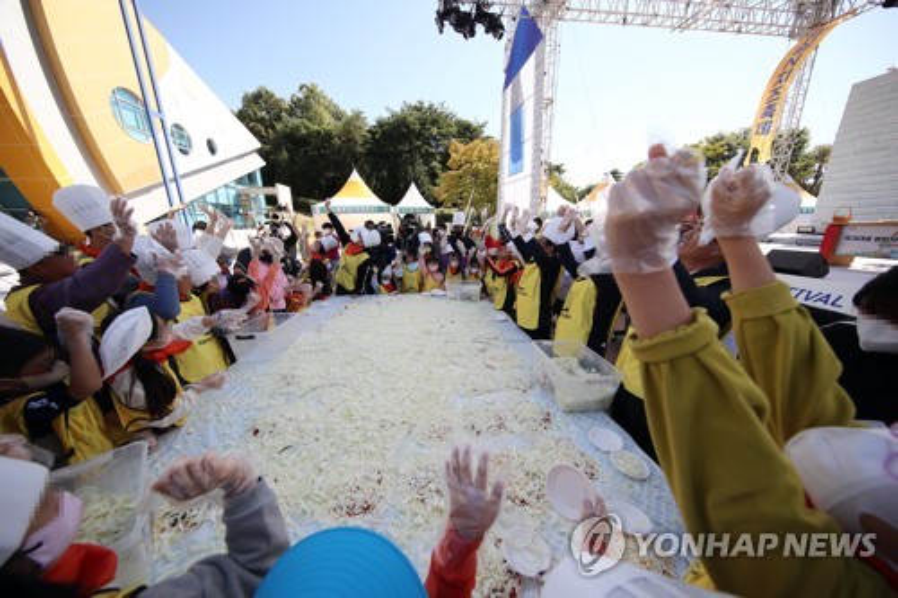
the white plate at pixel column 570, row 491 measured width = 164 mm.
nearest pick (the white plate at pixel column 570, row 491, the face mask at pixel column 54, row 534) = The face mask.
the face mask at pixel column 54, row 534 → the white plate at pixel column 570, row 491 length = 1109 mm.
